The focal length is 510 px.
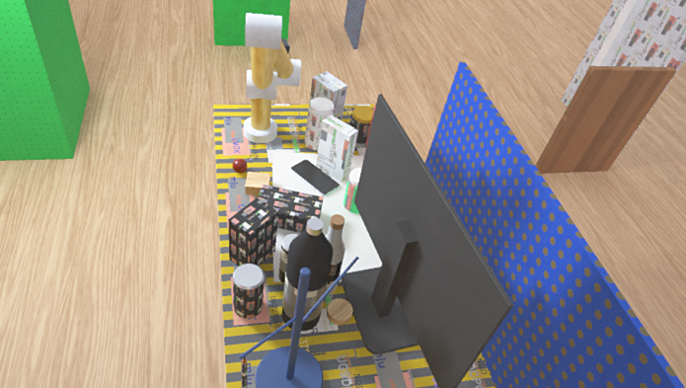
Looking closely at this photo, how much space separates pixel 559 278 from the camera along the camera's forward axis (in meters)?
1.28

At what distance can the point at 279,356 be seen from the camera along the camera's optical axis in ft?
3.46

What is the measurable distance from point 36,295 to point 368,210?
165.7cm

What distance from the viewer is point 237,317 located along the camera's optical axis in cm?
112.2

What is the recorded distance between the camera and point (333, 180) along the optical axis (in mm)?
1470

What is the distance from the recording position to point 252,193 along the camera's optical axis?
4.556 ft

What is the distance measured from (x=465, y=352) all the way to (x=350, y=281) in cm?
40.7

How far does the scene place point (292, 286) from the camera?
3.340ft

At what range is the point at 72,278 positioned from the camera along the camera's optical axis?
218.0 cm

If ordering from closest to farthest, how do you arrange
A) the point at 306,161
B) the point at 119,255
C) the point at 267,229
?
the point at 267,229 → the point at 306,161 → the point at 119,255

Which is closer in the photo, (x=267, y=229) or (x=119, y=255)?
(x=267, y=229)

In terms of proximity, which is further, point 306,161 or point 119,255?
point 119,255

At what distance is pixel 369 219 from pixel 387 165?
187 millimetres

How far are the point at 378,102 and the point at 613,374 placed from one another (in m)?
0.79

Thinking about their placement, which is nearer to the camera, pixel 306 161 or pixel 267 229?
pixel 267 229

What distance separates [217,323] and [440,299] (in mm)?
1441

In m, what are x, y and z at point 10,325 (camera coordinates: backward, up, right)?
(-1.993, -0.523, -1.325)

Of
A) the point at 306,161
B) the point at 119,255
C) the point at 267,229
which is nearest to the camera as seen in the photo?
the point at 267,229

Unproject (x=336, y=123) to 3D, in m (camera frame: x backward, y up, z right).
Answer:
(-1.389, 0.192, -0.019)

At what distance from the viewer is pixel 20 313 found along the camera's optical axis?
203.4 cm

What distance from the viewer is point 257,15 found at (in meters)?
1.22

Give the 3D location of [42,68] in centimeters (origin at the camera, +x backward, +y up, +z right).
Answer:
(-229.8, 57.2, -137.0)

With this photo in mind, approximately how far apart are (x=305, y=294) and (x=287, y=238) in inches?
12.99
